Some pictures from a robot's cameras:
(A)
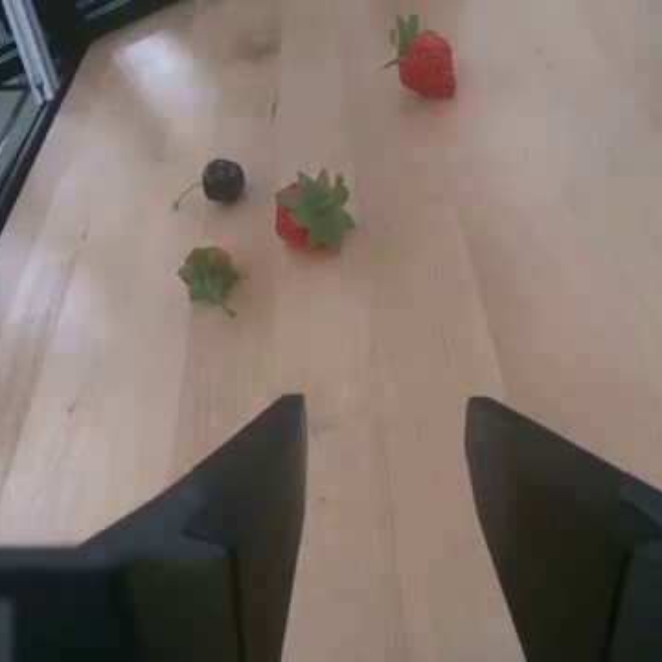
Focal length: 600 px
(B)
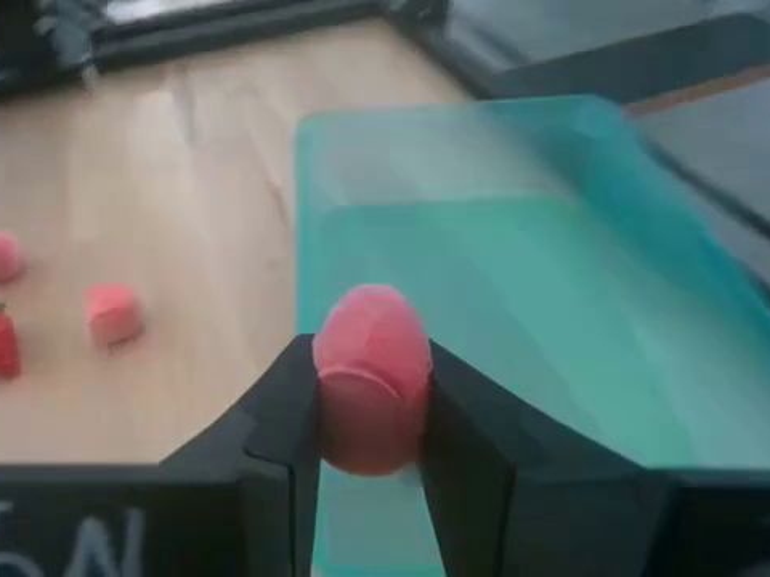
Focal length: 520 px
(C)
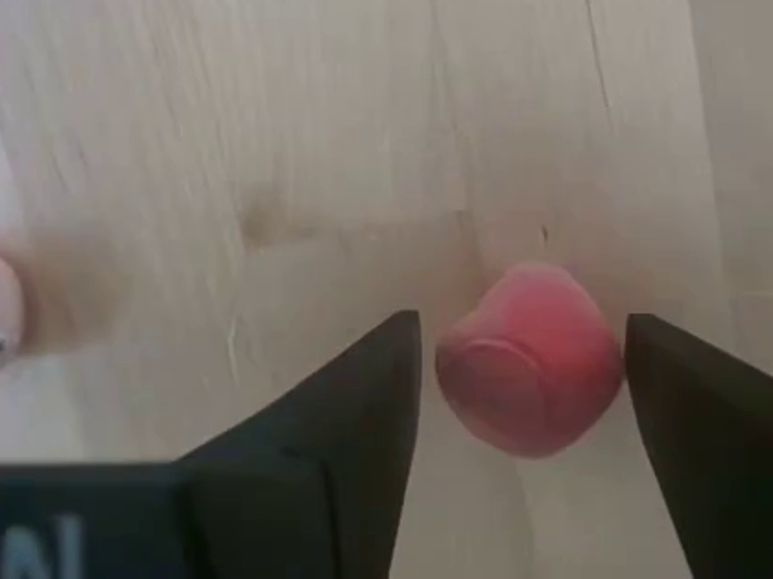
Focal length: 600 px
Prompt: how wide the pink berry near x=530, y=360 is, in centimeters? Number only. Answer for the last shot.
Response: 3.2

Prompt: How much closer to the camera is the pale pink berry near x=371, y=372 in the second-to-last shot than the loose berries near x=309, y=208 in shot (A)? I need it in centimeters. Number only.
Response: 19.4

